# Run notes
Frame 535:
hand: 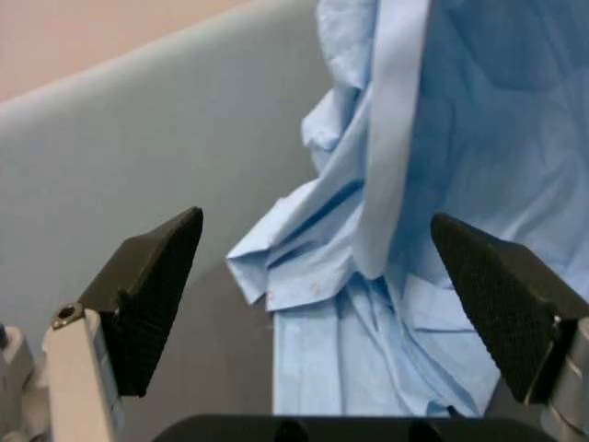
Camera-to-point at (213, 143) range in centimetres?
about 62.9 cm
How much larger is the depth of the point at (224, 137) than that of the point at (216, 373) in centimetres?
about 23.7 cm
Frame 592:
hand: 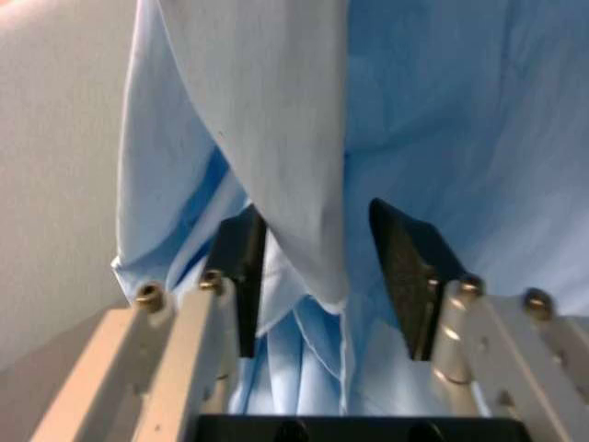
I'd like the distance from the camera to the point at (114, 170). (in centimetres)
about 47.1 cm
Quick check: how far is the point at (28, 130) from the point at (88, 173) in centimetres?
about 8.7 cm
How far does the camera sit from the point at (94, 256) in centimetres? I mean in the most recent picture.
about 48.8 cm
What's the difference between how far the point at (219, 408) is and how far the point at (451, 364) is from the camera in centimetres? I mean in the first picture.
about 5.1 cm
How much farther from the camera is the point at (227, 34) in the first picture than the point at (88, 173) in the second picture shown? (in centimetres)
14.4 cm
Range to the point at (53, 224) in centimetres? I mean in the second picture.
about 46.7 cm
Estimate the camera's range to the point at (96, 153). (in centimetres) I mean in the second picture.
about 46.2 cm
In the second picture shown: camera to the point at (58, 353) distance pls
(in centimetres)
about 41.9 cm
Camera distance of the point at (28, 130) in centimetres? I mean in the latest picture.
about 43.8 cm
